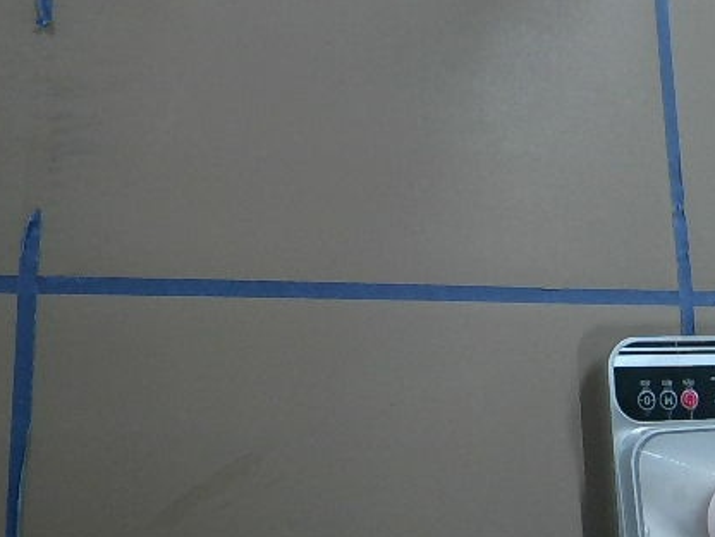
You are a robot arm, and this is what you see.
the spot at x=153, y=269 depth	0.455 m
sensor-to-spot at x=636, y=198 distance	0.520 m
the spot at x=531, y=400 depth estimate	0.482 m
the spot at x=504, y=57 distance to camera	0.521 m
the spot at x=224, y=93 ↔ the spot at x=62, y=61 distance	0.091 m
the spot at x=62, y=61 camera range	0.467 m
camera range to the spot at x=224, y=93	0.481 m
